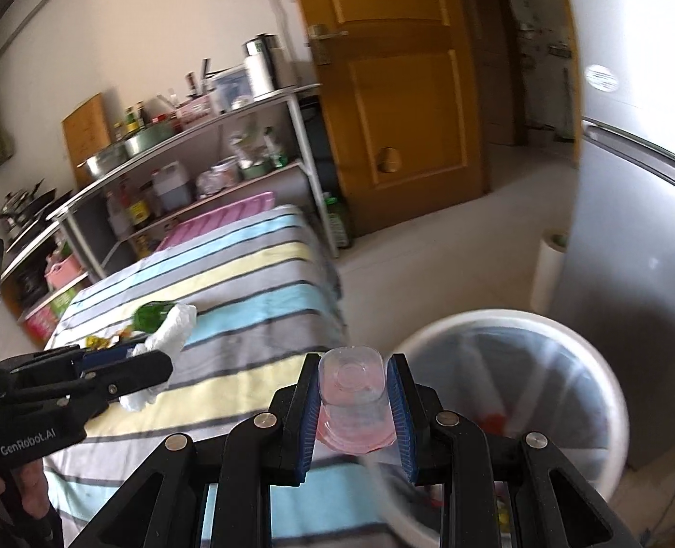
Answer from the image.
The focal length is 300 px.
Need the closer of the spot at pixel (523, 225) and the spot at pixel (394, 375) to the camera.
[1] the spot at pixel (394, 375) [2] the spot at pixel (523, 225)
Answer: 1
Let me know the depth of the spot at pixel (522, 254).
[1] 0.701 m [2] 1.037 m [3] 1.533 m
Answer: 2
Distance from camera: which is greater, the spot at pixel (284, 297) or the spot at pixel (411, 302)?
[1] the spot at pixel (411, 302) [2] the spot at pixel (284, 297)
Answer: 1
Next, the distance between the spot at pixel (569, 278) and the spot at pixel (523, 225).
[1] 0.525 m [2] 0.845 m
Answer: 2
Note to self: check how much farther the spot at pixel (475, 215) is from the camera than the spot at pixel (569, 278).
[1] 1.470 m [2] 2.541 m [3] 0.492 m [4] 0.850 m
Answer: 4
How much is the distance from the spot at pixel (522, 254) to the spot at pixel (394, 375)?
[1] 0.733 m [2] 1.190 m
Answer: 2
